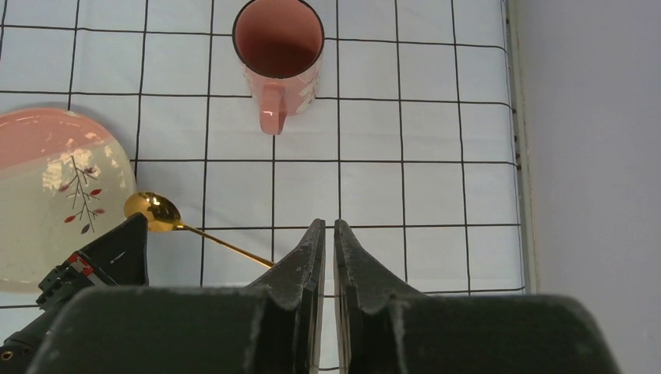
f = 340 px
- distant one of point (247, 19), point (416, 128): point (416, 128)
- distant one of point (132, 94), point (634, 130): point (132, 94)
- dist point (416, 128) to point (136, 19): 38.5 centimetres
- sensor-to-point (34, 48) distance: 40.5 centimetres
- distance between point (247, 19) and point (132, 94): 19.2 centimetres
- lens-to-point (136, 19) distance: 42.2 centimetres
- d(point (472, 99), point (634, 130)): 17.8 centimetres
